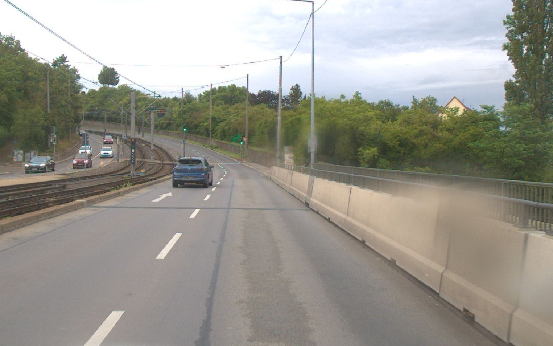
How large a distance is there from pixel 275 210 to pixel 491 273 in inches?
440

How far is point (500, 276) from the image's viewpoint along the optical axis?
552 cm

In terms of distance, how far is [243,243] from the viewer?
10.4 metres

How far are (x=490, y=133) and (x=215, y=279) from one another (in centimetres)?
4147

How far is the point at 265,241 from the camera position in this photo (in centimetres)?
1049

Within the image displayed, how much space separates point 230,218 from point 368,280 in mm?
7575

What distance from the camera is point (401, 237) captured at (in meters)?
8.74

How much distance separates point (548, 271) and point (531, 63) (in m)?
53.2

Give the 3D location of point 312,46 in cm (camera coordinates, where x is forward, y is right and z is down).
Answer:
(3602, 221, -742)

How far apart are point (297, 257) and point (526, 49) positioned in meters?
51.8

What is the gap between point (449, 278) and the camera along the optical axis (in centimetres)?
661

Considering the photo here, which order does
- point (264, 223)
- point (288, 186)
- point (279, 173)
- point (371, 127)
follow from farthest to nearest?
point (371, 127), point (279, 173), point (288, 186), point (264, 223)

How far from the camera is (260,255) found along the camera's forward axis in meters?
9.05

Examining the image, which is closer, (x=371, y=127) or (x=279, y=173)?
(x=279, y=173)

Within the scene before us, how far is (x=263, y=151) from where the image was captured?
74.3 metres

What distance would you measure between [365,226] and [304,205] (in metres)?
7.68

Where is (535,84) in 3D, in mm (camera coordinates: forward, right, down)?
(53191, 23303, -7581)

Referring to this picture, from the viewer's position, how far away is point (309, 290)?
6.82 meters

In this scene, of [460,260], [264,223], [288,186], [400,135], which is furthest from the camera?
[400,135]

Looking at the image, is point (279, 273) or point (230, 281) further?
point (279, 273)

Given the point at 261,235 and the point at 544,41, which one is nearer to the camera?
the point at 261,235

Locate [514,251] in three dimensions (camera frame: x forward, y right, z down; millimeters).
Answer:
(5283, 2112, 665)

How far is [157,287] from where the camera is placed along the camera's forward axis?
6822 mm
